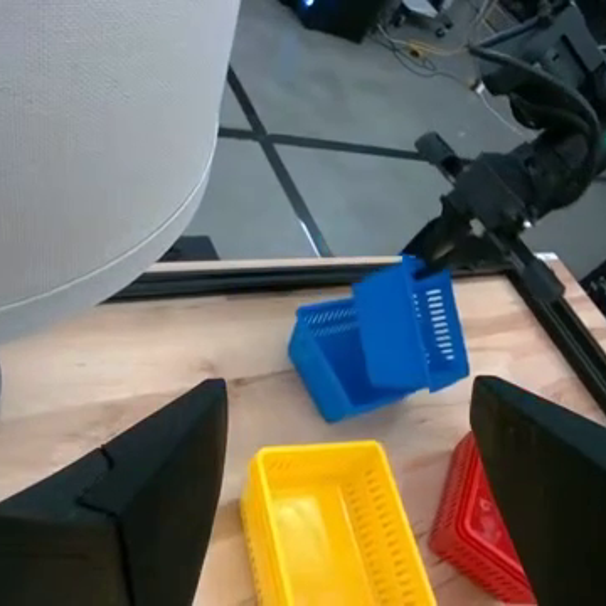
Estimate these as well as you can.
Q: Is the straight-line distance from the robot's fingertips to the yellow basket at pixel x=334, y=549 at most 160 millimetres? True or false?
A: False
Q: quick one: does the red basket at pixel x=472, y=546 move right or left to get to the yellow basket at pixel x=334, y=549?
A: Left
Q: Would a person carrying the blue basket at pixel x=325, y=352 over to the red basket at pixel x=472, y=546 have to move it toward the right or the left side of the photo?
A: Right
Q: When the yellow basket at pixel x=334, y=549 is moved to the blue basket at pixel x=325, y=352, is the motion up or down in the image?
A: Up
